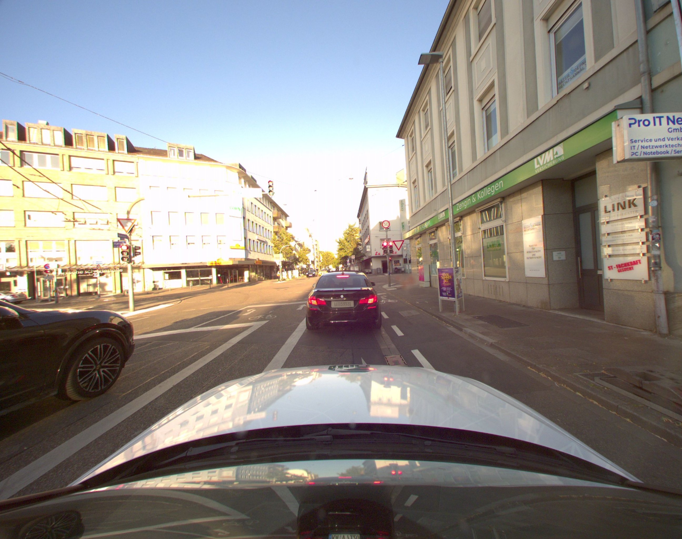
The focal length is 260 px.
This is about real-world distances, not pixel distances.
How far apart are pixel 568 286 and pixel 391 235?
41.1 metres

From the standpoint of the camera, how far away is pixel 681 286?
12.8 ft

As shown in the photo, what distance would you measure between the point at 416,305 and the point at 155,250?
1369 inches

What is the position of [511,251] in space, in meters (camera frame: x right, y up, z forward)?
(5.01, 0.50, 7.72)

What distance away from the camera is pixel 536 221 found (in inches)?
261

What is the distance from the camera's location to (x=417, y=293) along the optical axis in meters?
12.6

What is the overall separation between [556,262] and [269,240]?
49.3 meters

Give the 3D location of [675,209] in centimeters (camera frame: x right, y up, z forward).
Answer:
(503, 87, 390)

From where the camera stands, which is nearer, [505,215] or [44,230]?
[505,215]

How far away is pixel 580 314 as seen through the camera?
220 inches

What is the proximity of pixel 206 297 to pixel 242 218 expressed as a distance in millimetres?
22338

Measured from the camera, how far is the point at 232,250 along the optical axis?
35.5 m

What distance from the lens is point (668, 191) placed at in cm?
396

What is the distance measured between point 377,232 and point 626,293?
140 ft

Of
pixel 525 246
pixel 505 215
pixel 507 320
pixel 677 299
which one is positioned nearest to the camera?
pixel 677 299

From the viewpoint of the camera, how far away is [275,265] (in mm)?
49991

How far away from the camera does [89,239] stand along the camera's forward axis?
95.7 ft

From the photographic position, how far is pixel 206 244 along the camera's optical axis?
34.2 metres

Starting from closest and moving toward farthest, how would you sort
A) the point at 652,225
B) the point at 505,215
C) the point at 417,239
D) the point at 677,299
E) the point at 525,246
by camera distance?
the point at 677,299 < the point at 652,225 < the point at 525,246 < the point at 505,215 < the point at 417,239

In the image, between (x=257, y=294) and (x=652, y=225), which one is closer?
(x=652, y=225)

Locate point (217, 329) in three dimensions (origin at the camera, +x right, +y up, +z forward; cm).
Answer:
(-346, -165, 689)

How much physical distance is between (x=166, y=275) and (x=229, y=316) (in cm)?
2995

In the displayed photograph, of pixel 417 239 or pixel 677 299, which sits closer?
pixel 677 299
